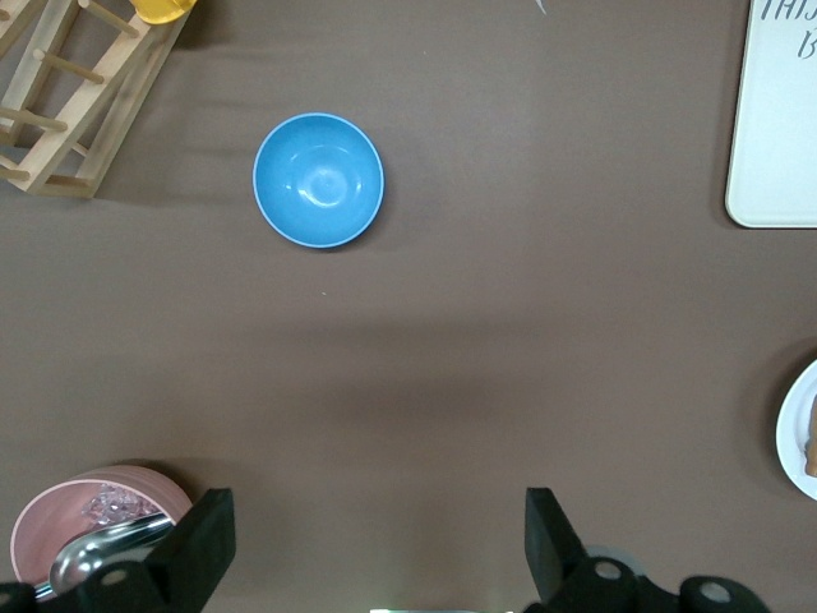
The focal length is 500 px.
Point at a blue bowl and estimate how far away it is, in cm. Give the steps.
Location: (319, 169)
Edges: (318, 114), (318, 247)
Span in the image = 247 - 114 = 133 px
Actual span ~ 13.3 cm
Depth = focal length * actual span / span in the image = 500 * 13.3 / 133 = 50.0 cm
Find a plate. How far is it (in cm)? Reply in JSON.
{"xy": [795, 411], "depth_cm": 58.6}
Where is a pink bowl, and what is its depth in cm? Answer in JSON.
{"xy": [49, 520], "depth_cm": 57.8}
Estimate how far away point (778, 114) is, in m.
0.54
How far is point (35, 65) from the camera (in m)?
0.51
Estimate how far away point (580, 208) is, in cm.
55.8
